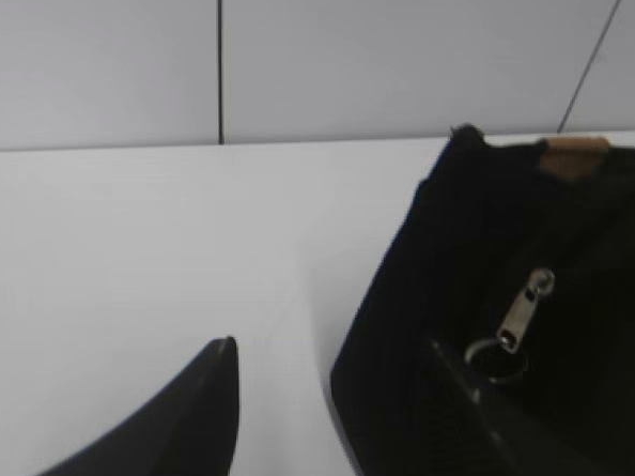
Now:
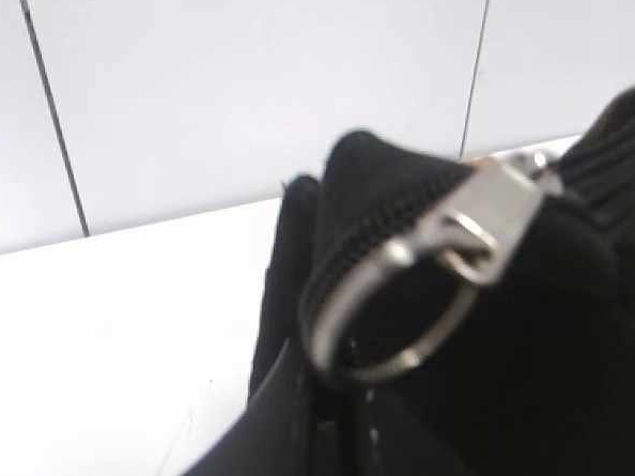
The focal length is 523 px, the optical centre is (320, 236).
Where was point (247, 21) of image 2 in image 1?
out of view
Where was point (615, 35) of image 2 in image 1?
out of view
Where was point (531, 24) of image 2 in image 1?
out of view
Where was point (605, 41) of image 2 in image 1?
out of view
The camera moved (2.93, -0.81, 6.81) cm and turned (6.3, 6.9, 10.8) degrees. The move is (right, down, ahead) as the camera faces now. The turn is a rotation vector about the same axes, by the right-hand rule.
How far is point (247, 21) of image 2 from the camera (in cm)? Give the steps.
Match in image 1: out of view, so can't triangulate
Estimated depth ≈ 45.2 cm
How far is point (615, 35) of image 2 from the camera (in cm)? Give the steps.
Match in image 1: out of view, so can't triangulate
Estimated depth ≈ 64.0 cm
